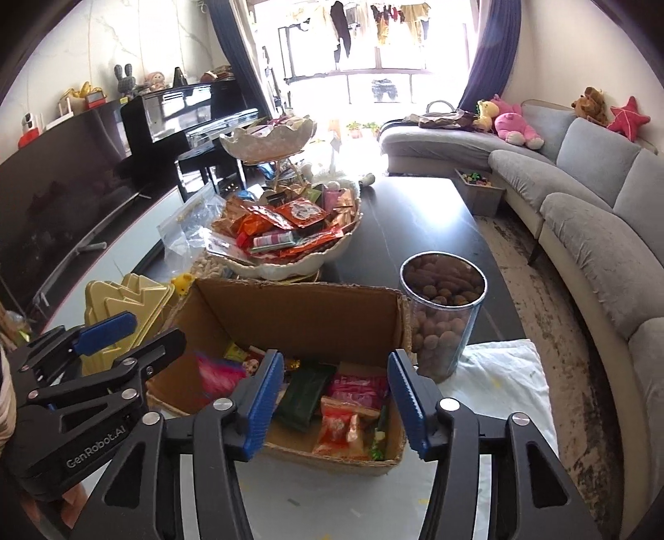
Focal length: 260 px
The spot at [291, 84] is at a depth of two thousand nine hundred ninety-six millimetres.
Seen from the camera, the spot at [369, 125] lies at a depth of three thousand two hundred thirty-three millimetres.
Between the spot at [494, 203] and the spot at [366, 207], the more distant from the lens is the spot at [494, 203].
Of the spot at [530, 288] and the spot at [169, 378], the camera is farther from the spot at [530, 288].
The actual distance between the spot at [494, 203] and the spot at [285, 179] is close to one thousand two hundred forty-one millimetres.
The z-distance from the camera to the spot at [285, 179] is seven hundred thirty-one millimetres.
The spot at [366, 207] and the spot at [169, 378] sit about six hundred ten millimetres from each other.
